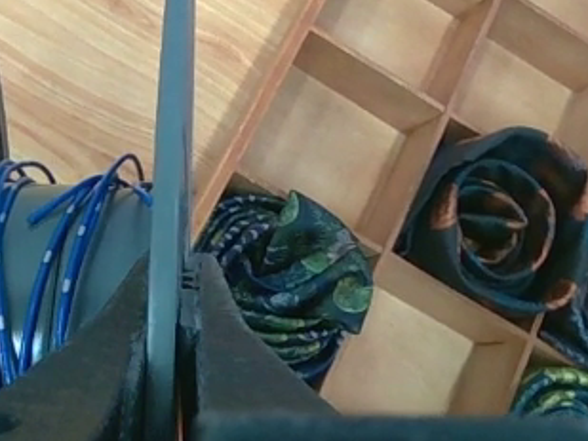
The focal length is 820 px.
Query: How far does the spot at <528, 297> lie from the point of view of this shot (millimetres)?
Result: Roughly 412 millimetres.
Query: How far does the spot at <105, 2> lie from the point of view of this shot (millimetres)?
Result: Roughly 429 millimetres.
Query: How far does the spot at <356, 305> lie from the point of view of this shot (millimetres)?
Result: Roughly 365 millimetres.
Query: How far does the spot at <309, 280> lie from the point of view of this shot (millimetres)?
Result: Roughly 364 millimetres.
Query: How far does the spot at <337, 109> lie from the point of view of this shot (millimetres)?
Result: Roughly 455 millimetres.
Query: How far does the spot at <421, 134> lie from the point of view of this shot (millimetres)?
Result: Roughly 437 millimetres.
